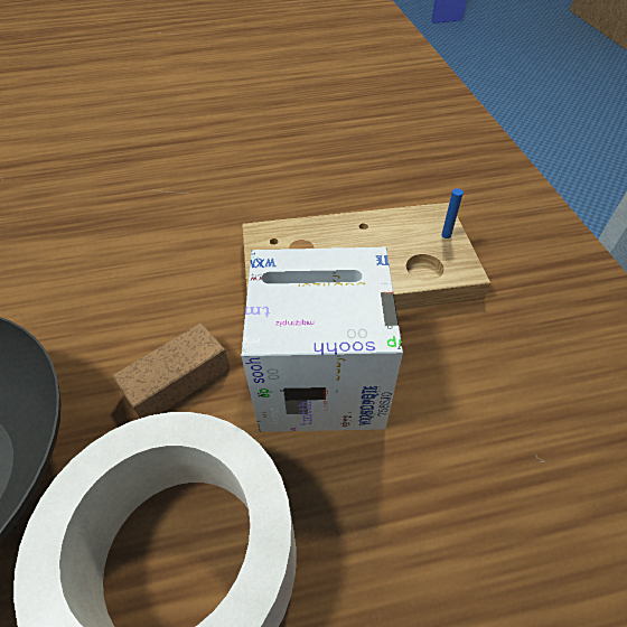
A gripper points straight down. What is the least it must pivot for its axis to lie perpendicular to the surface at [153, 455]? ~90 degrees.
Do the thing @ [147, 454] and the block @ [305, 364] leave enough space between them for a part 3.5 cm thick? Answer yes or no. No.
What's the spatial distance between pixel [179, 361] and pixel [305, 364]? ~9.5 cm.
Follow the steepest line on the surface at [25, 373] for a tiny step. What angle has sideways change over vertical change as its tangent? ~45 degrees.
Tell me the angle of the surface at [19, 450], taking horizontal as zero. ~34 degrees.
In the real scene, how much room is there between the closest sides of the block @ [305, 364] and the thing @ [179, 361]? ~2.1 cm.
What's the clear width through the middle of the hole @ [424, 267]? ~2.6 cm.
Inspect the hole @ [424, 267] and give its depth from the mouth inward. ~0.8 cm.
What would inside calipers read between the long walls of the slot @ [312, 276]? ~0.9 cm.
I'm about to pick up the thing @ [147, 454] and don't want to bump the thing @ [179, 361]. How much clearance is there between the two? ~2.5 cm.
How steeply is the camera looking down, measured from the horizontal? ~51 degrees.
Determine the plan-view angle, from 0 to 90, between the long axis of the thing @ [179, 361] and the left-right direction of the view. ~40 degrees.
